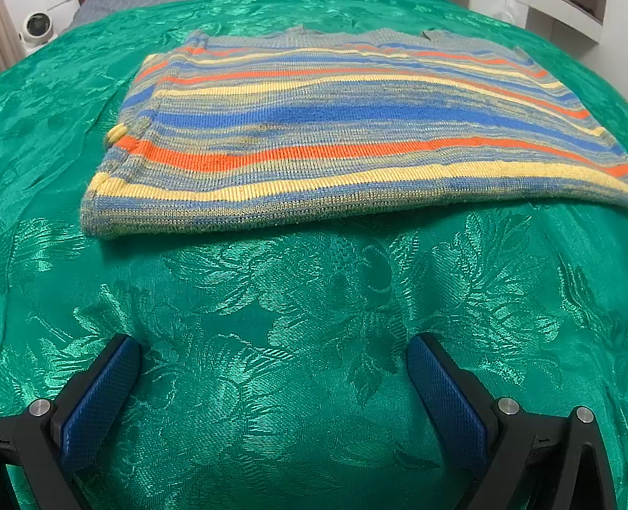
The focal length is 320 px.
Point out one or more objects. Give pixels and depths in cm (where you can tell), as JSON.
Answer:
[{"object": "green bedspread", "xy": [276, 319], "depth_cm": 9.8}, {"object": "striped knit garment", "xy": [348, 137], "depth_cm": 13.7}, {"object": "small white fan", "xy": [34, 26]}]

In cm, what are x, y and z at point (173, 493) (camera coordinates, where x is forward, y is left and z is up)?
(6.6, 3.7, -6.9)

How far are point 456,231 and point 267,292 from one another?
75 mm

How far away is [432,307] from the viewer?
10.2cm

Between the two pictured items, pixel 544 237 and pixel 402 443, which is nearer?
pixel 402 443

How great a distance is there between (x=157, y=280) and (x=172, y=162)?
0.187 feet

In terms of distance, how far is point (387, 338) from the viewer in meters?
0.098

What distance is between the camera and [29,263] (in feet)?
0.317

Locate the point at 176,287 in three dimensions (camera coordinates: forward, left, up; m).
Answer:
(0.100, 0.046, -0.011)

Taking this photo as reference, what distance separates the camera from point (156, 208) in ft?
0.351

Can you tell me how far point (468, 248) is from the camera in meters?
0.112

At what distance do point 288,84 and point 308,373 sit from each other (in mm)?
152

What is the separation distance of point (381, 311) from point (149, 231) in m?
0.088

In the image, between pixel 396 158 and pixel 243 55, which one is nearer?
pixel 396 158

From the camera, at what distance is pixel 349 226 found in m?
0.116

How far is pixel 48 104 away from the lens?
0.199 metres

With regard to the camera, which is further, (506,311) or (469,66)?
(469,66)

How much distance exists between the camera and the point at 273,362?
0.091 metres
